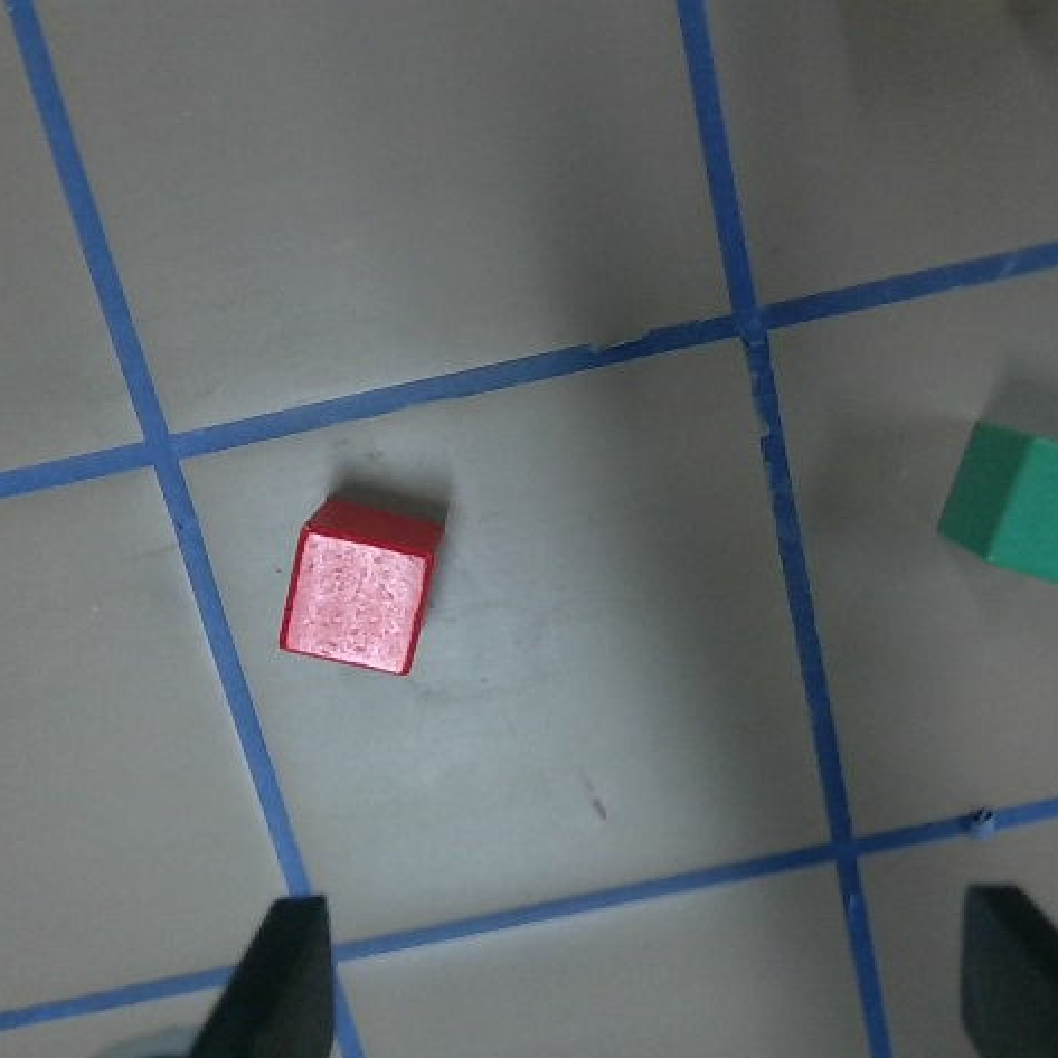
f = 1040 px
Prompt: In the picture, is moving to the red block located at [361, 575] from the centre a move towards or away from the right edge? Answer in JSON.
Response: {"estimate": "away from"}

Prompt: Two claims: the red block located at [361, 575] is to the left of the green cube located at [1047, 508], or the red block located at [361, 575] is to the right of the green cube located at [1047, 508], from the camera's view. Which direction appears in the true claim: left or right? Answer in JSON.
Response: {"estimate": "left"}

